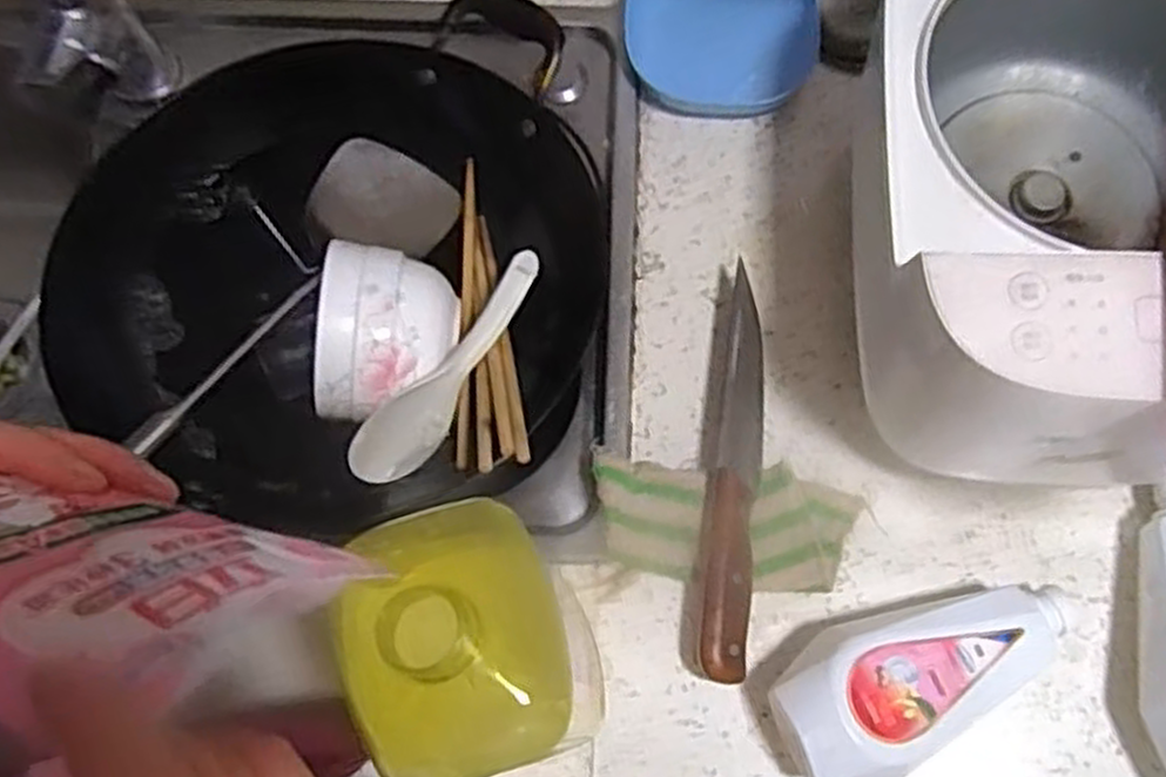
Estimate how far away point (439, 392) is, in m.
0.557
